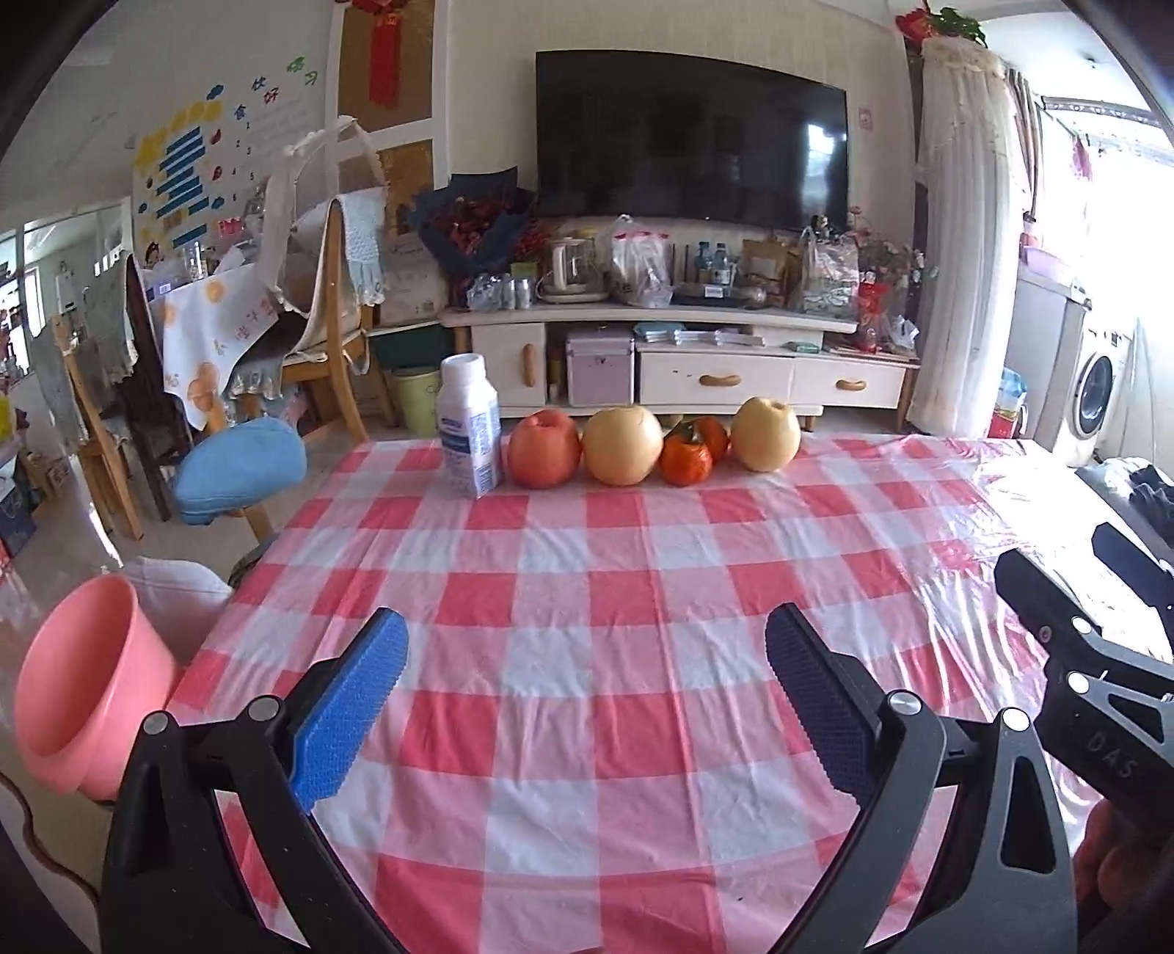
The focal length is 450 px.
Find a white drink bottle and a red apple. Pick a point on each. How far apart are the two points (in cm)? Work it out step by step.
White drink bottle: at (470, 426), depth ≈ 39.6 cm
Red apple: at (545, 450), depth ≈ 42.1 cm
Difference in the image plane ≈ 6.9 cm
Depth difference = 42.1 - 39.6 = 2.5 cm
Distance = sqrt(difference in the image plane^2 + depth difference^2) = sqrt(6.9^2 + 2.5^2) = 7.3 cm
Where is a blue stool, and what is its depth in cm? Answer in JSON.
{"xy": [243, 467], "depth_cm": 57.8}
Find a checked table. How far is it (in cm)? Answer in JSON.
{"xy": [588, 624], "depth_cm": 29.9}
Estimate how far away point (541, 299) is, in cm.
137.8
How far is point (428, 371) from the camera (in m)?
1.482
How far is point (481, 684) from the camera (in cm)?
25.5
